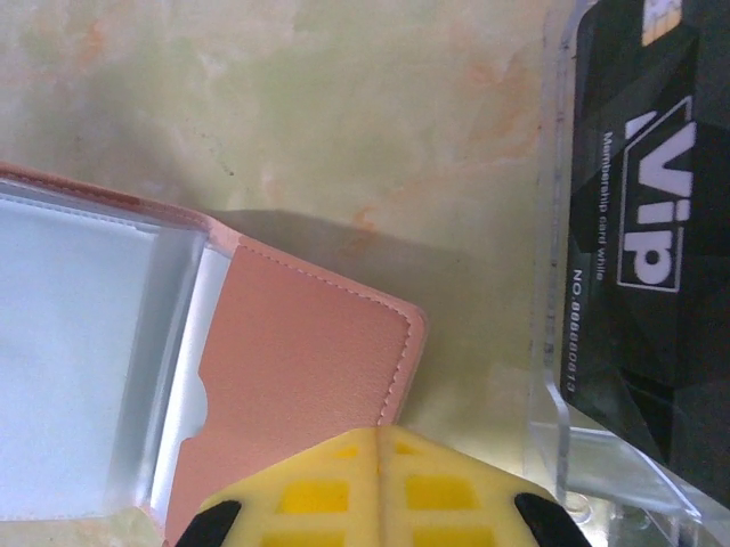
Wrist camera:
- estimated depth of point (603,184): 8.7 cm
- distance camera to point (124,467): 13.8 cm
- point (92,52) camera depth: 15.5 cm
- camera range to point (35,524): 17.6 cm
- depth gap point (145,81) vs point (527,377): 3.9 cm
